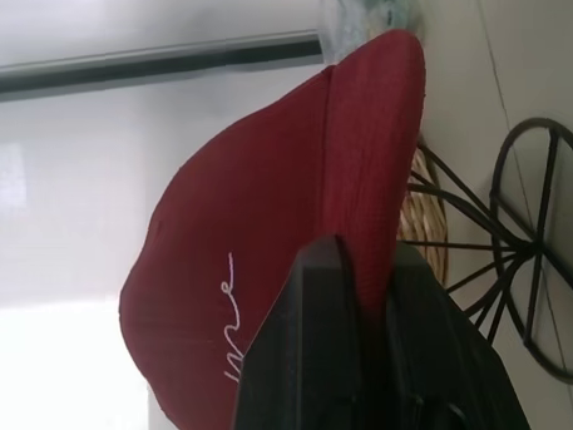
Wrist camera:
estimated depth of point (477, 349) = 6.5 centimetres.
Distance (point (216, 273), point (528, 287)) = 20.5 centimetres.
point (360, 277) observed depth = 7.3 centimetres.
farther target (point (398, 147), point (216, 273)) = Point (216, 273).
